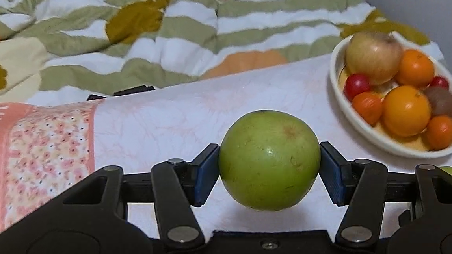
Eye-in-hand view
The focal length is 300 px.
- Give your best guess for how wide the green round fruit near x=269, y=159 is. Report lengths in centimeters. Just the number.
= 4.7
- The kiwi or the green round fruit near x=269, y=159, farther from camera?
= kiwi
